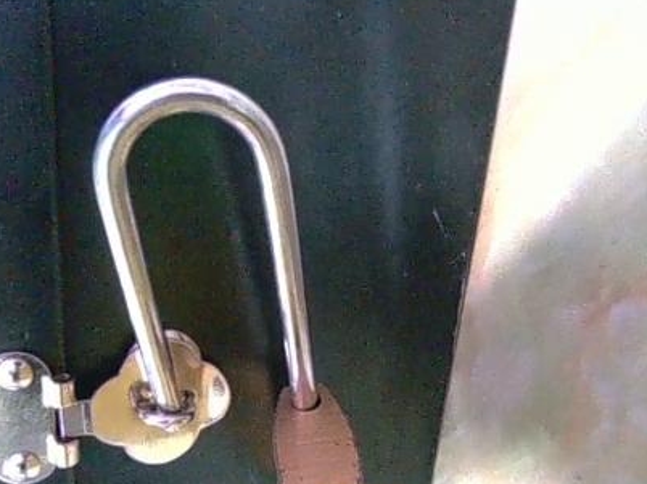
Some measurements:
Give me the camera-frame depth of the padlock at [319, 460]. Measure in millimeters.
91
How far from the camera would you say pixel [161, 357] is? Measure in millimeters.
89
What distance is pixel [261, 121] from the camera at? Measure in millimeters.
80
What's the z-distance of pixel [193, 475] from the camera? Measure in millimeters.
107
